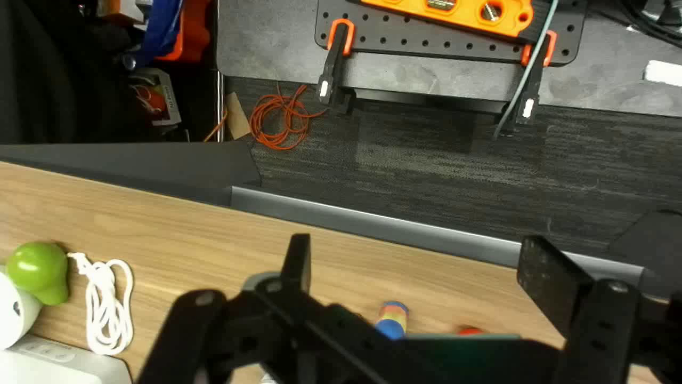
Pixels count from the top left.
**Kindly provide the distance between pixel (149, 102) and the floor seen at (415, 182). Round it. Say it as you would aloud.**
One hundred four centimetres

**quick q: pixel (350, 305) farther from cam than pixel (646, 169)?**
No

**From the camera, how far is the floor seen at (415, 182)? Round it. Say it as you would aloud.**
One hundred fifty centimetres

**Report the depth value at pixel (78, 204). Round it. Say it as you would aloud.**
Fifty-five centimetres

